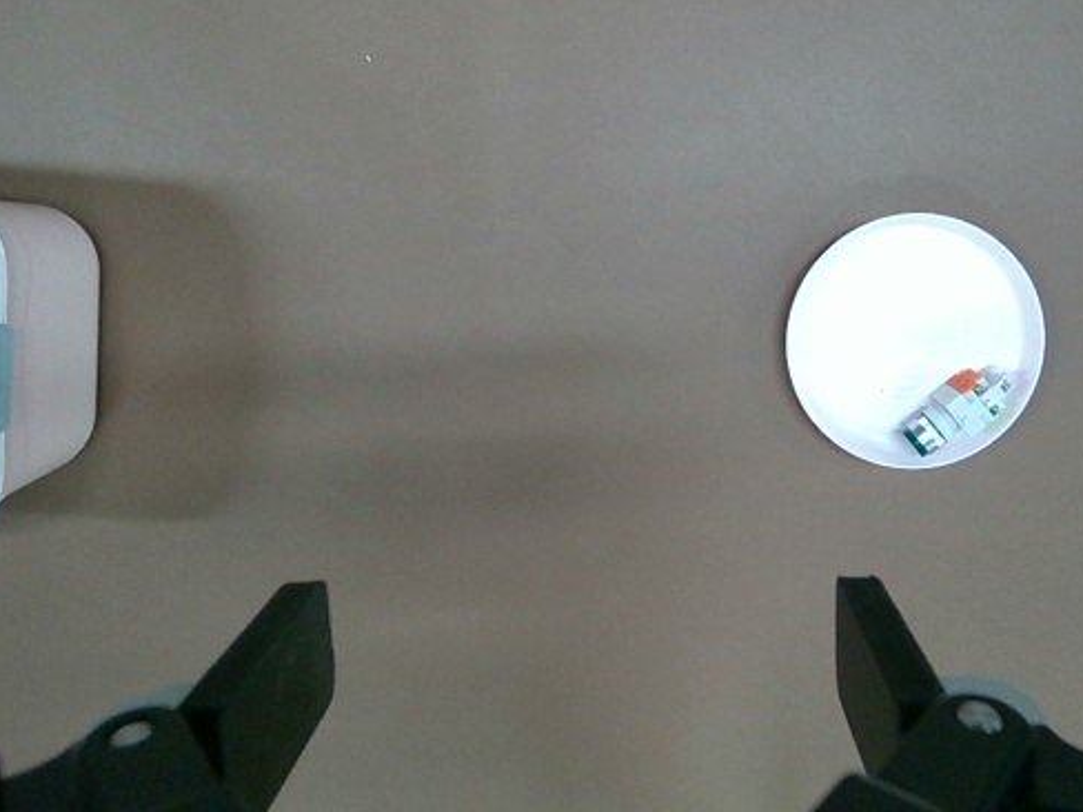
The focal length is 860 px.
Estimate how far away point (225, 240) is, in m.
0.632
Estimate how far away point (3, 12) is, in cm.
62.1
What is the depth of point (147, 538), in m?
0.651
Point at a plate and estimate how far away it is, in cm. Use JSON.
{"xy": [917, 300], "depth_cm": 62.5}
